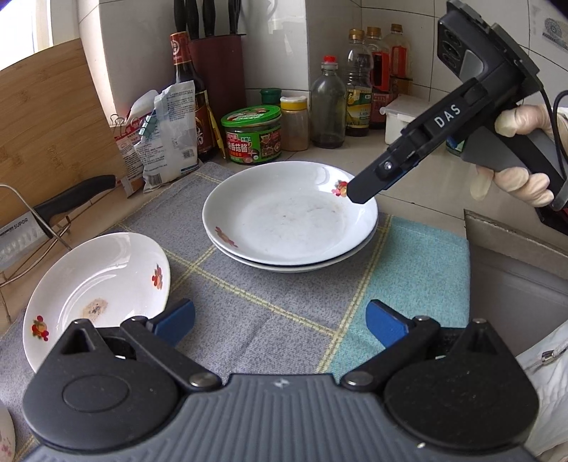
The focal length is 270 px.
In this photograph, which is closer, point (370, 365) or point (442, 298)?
point (370, 365)

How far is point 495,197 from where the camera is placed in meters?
0.348

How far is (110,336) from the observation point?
0.080 m

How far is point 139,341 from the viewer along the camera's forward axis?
75 millimetres

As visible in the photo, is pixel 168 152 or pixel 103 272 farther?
pixel 168 152

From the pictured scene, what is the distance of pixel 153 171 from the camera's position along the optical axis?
37.8cm

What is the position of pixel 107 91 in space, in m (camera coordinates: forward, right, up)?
(0.346, -0.315, 0.264)

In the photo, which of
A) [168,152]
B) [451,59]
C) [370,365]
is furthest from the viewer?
[168,152]

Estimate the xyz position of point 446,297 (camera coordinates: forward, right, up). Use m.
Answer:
(0.213, 0.158, -0.057)

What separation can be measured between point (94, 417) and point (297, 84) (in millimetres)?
537

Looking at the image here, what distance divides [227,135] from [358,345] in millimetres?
377

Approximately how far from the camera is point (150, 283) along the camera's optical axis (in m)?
0.234

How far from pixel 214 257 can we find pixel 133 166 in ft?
0.798

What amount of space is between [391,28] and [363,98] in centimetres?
34.3

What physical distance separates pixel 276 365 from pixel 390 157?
0.547 feet

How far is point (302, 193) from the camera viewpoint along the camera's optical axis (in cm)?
32.9

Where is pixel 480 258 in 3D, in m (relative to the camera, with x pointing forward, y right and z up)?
(0.388, 0.370, -0.037)

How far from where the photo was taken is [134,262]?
249 millimetres

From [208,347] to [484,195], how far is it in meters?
0.252

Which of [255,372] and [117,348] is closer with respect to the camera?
[117,348]

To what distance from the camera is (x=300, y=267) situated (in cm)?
21.0

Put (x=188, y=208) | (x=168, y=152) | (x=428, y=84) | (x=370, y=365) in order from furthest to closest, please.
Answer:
(x=428, y=84), (x=168, y=152), (x=188, y=208), (x=370, y=365)

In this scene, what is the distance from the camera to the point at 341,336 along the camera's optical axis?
19.6cm
